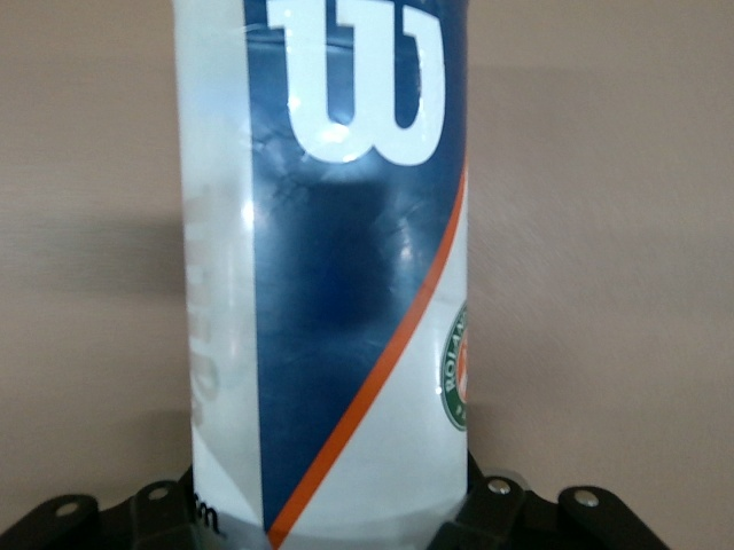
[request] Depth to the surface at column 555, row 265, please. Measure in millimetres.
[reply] 166 mm
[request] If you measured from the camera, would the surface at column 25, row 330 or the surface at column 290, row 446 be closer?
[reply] the surface at column 290, row 446
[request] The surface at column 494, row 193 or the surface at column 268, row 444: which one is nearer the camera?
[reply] the surface at column 268, row 444
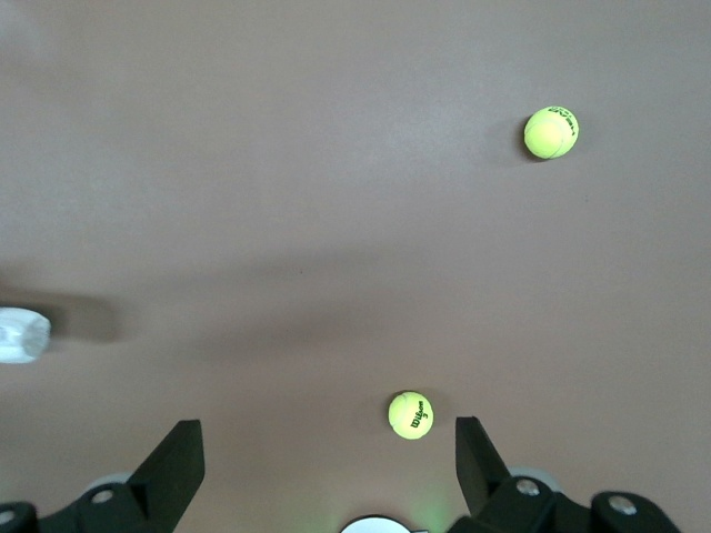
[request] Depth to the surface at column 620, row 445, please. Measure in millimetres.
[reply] 692 mm
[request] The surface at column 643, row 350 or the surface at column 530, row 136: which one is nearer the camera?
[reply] the surface at column 530, row 136
